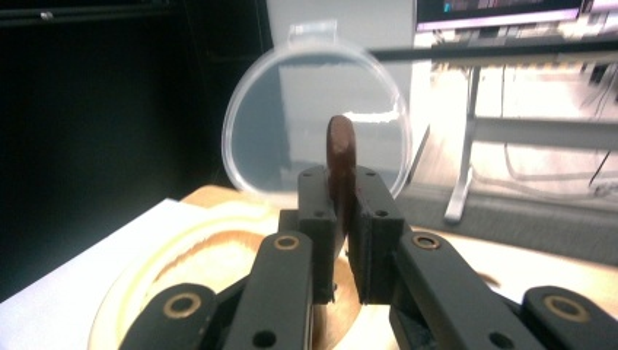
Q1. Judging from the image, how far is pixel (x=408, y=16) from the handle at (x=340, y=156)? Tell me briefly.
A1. 159.7 centimeters

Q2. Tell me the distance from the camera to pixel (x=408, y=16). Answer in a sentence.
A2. The depth is 144.3 centimeters.

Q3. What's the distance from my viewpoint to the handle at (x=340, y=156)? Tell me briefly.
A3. 8.9 centimeters or so.

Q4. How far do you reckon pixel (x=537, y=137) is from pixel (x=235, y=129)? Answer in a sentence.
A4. I'd say 163.8 centimeters.

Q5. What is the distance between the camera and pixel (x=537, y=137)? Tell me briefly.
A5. About 146.2 centimeters.

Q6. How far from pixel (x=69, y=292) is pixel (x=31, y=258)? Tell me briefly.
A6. Just about 80.1 centimeters.

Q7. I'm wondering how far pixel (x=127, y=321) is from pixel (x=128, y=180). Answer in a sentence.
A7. My estimate is 120.9 centimeters.

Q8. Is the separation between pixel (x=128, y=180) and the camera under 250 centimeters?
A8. Yes.

